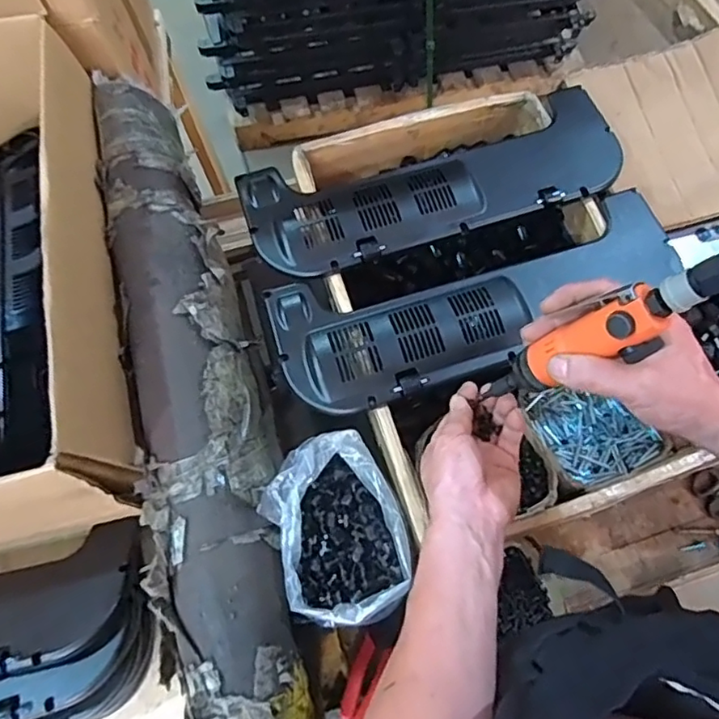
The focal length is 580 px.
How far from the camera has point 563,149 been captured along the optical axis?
2.387 feet

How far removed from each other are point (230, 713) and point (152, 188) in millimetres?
558

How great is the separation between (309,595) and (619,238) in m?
0.519

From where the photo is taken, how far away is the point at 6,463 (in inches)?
28.84

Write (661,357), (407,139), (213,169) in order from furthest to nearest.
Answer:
(213,169) → (407,139) → (661,357)

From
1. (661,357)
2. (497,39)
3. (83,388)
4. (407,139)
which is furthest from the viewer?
(497,39)

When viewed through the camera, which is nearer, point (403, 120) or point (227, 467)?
point (227, 467)

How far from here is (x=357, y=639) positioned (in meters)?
0.755

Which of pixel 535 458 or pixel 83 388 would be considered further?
pixel 535 458

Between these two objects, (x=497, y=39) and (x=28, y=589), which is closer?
(x=28, y=589)

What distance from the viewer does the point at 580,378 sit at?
42.9 cm

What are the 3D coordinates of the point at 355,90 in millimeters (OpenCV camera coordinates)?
(-11, -802, 1683)

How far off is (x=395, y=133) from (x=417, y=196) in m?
0.128

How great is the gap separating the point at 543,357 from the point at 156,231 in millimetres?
472

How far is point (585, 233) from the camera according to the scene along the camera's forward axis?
2.383 feet

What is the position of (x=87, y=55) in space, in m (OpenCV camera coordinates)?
(-0.345, -0.389, 0.738)

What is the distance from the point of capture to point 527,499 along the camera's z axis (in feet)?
2.281

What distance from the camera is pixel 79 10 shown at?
69.3cm

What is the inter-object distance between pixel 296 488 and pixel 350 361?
141 mm

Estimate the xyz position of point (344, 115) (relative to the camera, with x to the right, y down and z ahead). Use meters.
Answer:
(-0.044, -0.725, 1.678)

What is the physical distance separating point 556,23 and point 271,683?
178.3cm

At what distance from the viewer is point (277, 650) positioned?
570 millimetres

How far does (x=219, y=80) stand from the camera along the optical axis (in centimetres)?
154.3
